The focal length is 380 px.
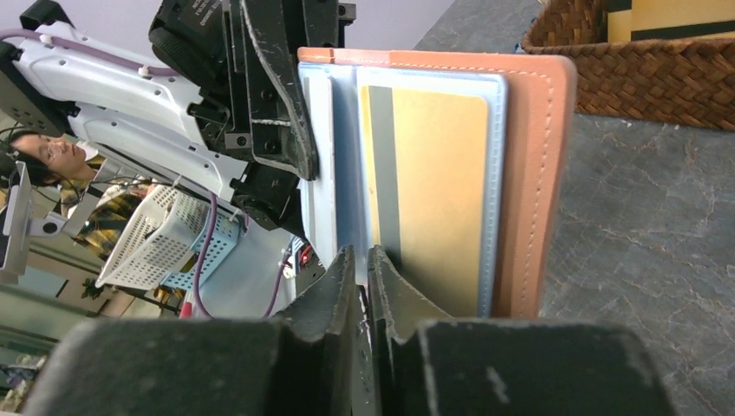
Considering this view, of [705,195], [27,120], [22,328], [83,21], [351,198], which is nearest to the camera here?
[351,198]

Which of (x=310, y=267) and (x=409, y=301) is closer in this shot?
(x=409, y=301)

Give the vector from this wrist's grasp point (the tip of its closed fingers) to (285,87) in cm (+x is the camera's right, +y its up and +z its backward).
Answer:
(-3.7, 7.5, -3.1)

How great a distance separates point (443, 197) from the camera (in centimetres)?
10.7

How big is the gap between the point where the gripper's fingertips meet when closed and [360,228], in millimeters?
11

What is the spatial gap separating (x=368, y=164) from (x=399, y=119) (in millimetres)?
25

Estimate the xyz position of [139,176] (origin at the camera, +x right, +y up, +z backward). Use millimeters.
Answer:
(-473, 69, -780)

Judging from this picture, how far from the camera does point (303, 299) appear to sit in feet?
0.297

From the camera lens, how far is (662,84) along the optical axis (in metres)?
0.230

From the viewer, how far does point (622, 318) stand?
223 mm

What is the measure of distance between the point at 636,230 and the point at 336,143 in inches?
8.31

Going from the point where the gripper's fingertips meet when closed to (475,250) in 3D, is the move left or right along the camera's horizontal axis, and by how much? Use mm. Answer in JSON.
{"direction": "right", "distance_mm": 31}

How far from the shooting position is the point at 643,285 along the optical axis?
0.224 meters

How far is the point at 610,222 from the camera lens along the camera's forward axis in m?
0.257

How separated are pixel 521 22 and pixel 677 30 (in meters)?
0.212

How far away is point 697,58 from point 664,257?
112 mm

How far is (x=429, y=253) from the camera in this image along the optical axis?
0.117 meters

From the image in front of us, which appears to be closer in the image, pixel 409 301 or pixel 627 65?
pixel 409 301

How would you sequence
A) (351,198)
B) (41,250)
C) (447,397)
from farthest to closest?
1. (41,250)
2. (351,198)
3. (447,397)

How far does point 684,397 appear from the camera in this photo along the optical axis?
7.38 inches

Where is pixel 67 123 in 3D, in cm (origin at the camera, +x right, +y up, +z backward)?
(-33.5, 9.6, -41.6)

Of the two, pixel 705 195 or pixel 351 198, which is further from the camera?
pixel 705 195

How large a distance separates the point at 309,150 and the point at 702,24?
28.9 cm

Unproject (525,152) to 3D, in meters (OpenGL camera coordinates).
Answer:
(0.036, 0.013, -0.084)

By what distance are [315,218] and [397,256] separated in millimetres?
68

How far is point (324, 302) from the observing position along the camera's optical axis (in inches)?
3.46

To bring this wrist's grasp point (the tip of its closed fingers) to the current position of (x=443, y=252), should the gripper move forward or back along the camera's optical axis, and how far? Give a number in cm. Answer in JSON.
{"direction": "back", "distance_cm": 3.7}
